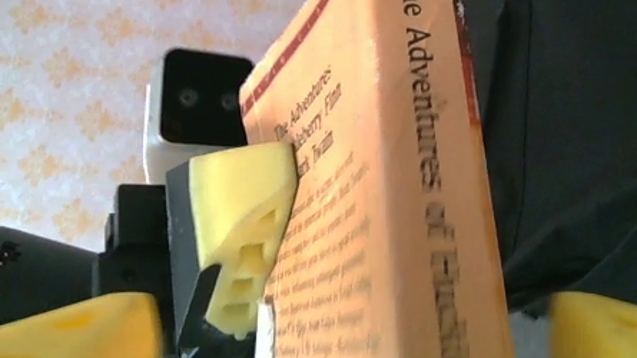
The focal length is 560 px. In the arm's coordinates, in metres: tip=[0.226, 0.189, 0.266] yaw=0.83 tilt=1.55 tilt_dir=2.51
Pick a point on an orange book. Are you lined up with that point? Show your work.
Orange book: pixel (392, 345)
Spot straight below the gripper: (374, 321)
Offset right in the picture ≈ 0.003 m
Offset up in the picture ≈ -0.007 m
Picture right, in the arm's axes = (cos(yaw), sin(yaw)) = (cos(0.83), sin(0.83)) = (0.675, 0.738)
Picture up, in the arm's axes = (-sin(yaw), cos(yaw)) = (-0.738, 0.675)
Move = offset right × picture right + offset up × picture up = 0.003 × (0.675, 0.738) + (-0.007) × (-0.738, 0.675) = (0.007, -0.003) m
Goal = tip + move = (0.226, 0.189) + (0.007, -0.003) = (0.233, 0.186) m
Distance to move = √(0.007² + (-0.003)²) = 0.008 m
Lined up (within 0.02 m)? 0.008 < 0.02, so yes
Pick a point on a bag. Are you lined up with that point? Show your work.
Bag: pixel (634, 30)
Spot straight below the gripper: (374, 321)
Offset right in the picture ≈ -0.028 m (measured in the arm's xy plane; from this camera angle, the point appears right of the landing spot)
Offset up in the picture ≈ 0.250 m
Picture right, in the arm's axes = (cos(yaw), sin(yaw)) = (cos(0.83), sin(0.83)) = (0.675, 0.738)
Picture up, in the arm's axes = (-sin(yaw), cos(yaw)) = (-0.738, 0.675)
Move = offset right × picture right + offset up × picture up = -0.028 × (0.675, 0.738) + 0.250 × (-0.738, 0.675) = (-0.203, 0.148) m
Goal = tip + move = (0.226, 0.189) + (-0.203, 0.148) = (0.023, 0.337) m
Distance to move = √((-0.203)² + 0.148²) = 0.251 m
Lined up (within 0.02 m)? 0.251 ≥ 0.02, so no
